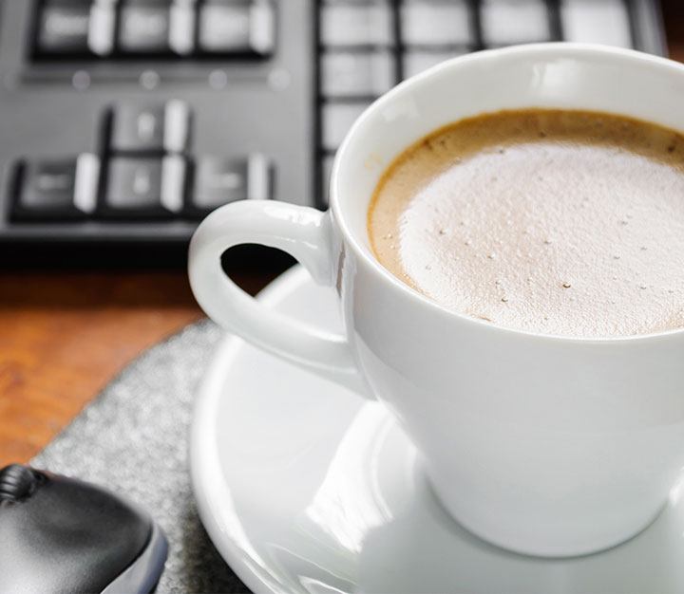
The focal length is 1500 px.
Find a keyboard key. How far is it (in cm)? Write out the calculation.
Position in the image: (59, 188)
Edges: (17, 199), (98, 176)
Size in pixels = sqrt((98 - 17)**2 + (199 - 176)**2) = 84 px
Actual size ~ 1.8 cm
Distance = focal length * actual size / size in pixels = 1500 * 1.8 / 84 = 32.1 cm
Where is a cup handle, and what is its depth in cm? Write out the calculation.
Position in the image: (251, 312)
Edges: (220, 208), (361, 394)
Size in pixels = sqrt((361 - 220)**2 + (394 - 208)**2) = 233 px
Actual size ~ 4.1 cm
Distance = focal length * actual size / size in pixels = 1500 * 4.1 / 233 = 26.4 cm
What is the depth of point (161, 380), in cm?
30.1
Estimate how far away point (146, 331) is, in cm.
32.2
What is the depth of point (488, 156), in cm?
27.6
